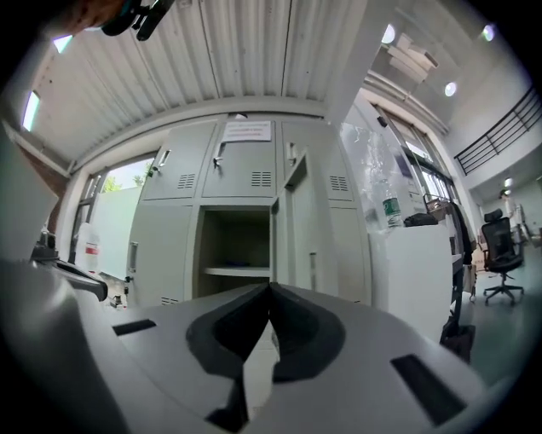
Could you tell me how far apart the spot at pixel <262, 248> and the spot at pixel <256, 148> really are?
~0.523 m
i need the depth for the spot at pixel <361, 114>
Somewhere near 1.447 m.
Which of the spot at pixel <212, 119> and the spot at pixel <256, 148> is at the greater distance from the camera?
The spot at pixel <212, 119>.
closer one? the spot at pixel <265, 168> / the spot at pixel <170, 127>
The spot at pixel <265, 168>, it seems.
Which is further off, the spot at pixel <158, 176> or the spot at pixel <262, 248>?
The more distant is the spot at pixel <262, 248>.
